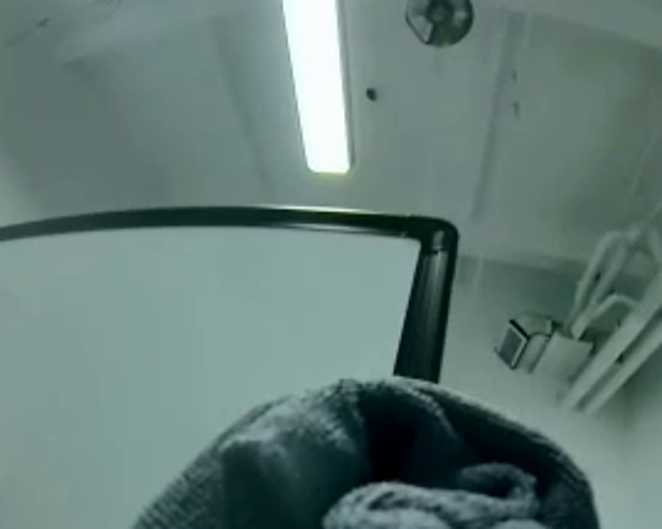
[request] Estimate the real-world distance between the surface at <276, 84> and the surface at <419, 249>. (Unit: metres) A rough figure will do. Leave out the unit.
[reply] 2.35
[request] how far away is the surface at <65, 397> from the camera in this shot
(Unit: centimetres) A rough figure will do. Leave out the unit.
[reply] 17
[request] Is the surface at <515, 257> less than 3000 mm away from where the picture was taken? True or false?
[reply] true
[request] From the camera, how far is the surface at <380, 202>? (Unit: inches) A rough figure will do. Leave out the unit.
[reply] 103
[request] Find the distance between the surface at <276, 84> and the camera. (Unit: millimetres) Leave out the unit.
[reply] 2275
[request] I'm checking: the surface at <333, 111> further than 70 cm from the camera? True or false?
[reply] true
